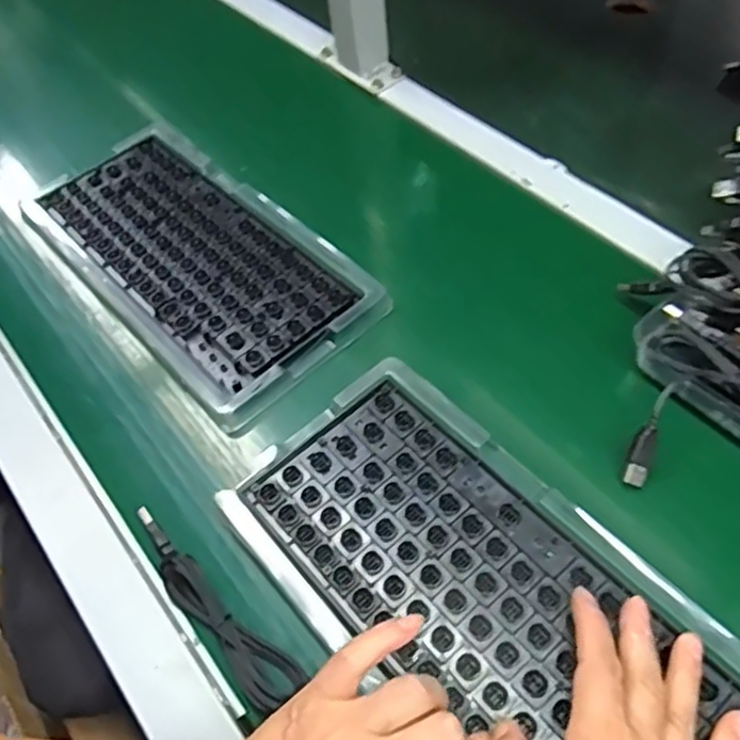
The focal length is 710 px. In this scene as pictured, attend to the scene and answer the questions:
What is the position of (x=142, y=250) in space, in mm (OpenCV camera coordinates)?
(-188, -99, 587)

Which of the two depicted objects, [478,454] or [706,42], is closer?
[478,454]

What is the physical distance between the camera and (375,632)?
326mm

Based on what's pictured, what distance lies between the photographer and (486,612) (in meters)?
0.386

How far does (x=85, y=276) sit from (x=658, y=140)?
0.481m

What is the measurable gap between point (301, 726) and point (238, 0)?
1.044m

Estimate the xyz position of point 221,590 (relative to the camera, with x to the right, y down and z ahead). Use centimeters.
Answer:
(-8.7, 12.8, 41.2)

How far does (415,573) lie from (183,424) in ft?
0.644

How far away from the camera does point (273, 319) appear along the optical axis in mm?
528

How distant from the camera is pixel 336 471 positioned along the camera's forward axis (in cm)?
44.5

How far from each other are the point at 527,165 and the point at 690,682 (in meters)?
0.431

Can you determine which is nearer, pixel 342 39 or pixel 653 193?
pixel 653 193

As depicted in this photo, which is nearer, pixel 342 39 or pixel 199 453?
pixel 199 453

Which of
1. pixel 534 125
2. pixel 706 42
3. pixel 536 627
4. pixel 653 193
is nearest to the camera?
pixel 536 627

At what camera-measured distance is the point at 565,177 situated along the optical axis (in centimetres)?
59.6

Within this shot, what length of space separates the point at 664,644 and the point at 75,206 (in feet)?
1.874

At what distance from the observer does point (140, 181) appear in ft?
2.130

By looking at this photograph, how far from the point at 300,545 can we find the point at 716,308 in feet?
1.017

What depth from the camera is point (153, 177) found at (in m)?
0.651

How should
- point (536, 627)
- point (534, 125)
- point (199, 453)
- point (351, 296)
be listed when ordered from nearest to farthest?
point (536, 627), point (199, 453), point (351, 296), point (534, 125)

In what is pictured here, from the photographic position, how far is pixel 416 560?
0.405 meters

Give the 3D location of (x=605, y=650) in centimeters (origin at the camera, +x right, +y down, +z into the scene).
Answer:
(10.9, 13.0, 32.9)

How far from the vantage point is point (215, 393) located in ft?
1.639
